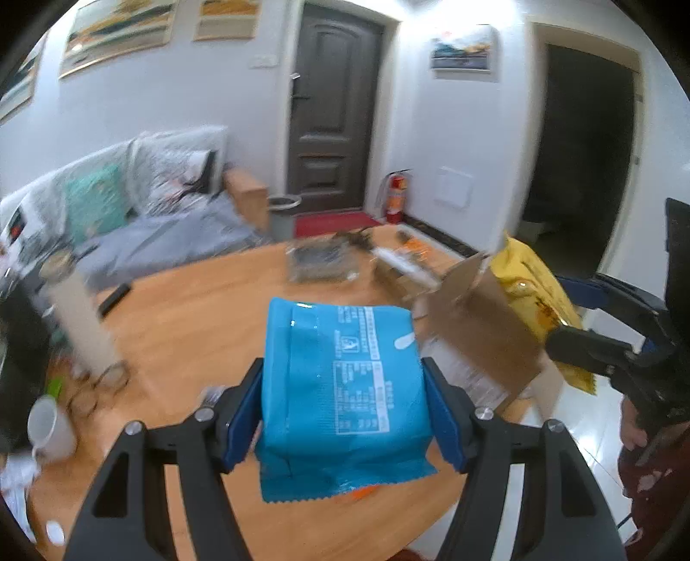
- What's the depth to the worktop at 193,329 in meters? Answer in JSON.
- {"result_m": 0.42}
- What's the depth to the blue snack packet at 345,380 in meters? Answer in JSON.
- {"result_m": 0.10}
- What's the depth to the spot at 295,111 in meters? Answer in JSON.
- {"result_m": 1.69}
